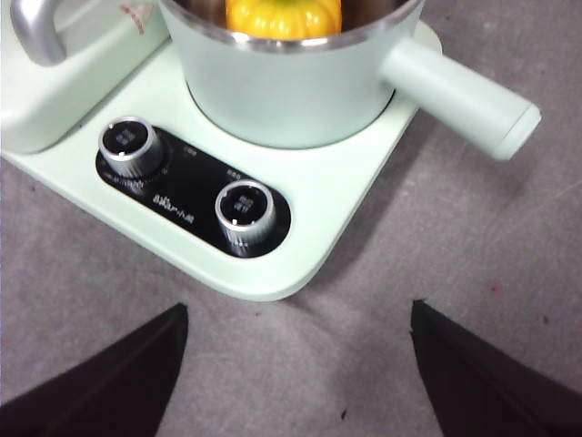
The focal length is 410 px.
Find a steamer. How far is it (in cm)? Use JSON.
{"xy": [300, 91], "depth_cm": 22.2}
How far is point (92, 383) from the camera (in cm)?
7.9
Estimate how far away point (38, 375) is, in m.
0.26
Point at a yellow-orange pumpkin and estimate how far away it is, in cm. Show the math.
Pixel: (284, 16)
Edges: (226, 20), (340, 20)
Apparent size = 340 - 226 = 114 px
Real size ≈ 7.4 cm
Depth = focal length × real size / apparent size = 410 × 7.4 / 114 = 26.6 cm
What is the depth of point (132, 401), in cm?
9.0
